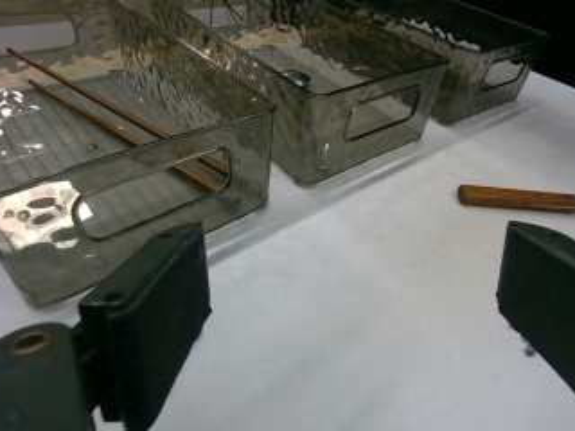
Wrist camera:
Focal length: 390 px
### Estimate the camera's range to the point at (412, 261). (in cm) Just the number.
24.9

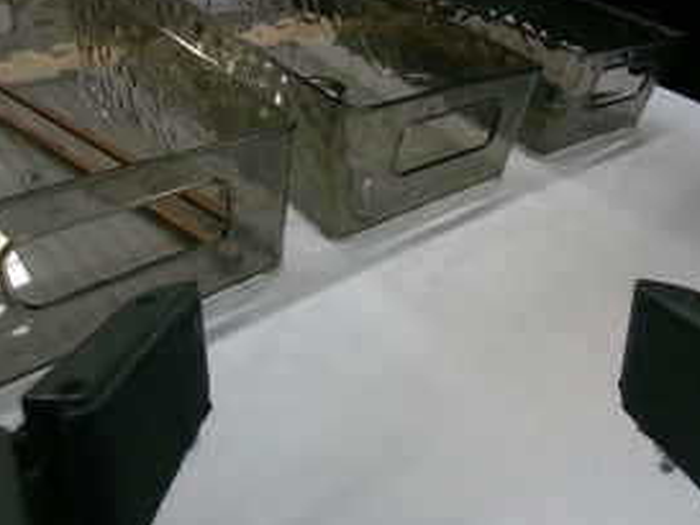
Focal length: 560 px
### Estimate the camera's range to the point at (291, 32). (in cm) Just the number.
50.9

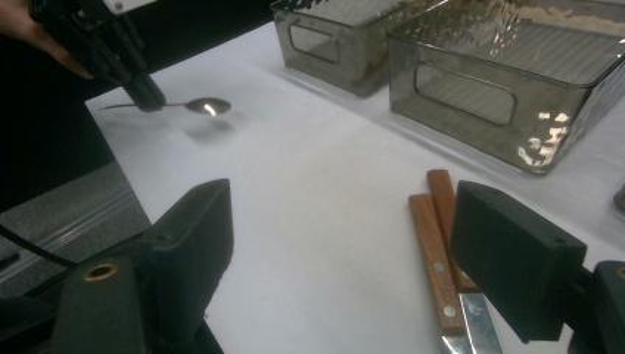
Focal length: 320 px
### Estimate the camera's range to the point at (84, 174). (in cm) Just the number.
128.8

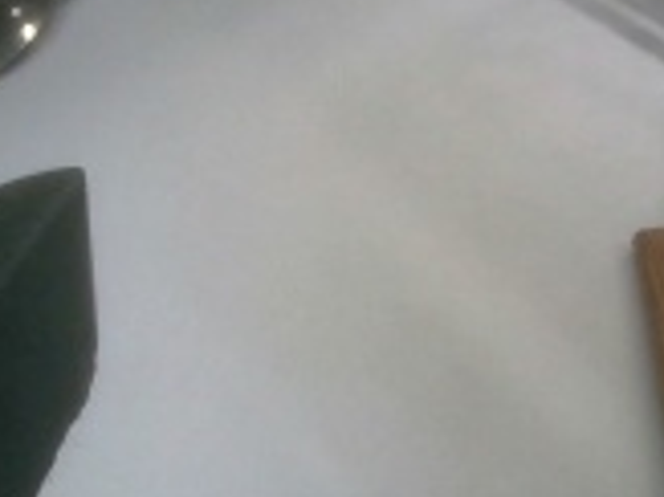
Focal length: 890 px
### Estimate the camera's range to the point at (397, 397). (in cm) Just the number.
21.5

